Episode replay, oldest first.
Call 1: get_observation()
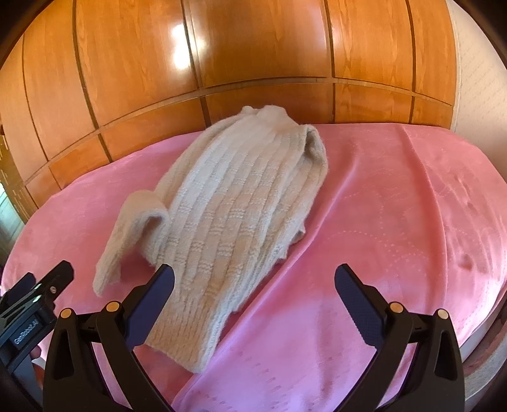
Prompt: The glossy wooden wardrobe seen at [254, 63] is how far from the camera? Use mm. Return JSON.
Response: {"result_mm": 407}

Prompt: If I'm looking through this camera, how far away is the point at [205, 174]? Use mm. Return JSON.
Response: {"result_mm": 241}

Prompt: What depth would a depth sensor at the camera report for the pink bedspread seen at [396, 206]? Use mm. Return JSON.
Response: {"result_mm": 233}

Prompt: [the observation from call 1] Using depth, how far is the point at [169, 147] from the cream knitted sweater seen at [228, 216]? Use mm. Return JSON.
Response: {"result_mm": 404}

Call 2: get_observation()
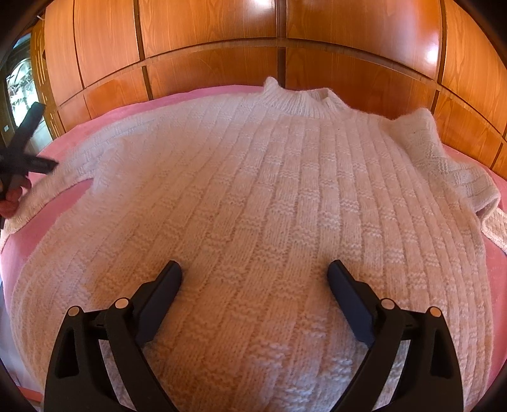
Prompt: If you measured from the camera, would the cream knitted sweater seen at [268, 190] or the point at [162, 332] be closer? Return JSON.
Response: {"result": "point at [162, 332]"}

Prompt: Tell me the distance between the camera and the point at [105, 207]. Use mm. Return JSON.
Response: {"result_mm": 154}

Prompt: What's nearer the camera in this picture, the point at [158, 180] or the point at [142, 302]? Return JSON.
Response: {"result": "point at [142, 302]"}

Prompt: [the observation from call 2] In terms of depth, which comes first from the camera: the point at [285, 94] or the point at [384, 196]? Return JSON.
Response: {"result": "point at [384, 196]"}

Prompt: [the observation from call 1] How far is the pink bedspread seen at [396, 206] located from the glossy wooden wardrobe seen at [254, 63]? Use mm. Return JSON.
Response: {"result_mm": 466}

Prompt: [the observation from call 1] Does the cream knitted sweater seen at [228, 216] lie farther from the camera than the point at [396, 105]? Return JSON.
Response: {"result": false}

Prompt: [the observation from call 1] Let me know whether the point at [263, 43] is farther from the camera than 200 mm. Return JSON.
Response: {"result": true}

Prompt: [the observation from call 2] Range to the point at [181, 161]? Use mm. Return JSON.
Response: {"result_mm": 194}

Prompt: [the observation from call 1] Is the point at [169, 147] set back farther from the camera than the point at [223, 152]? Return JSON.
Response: {"result": true}

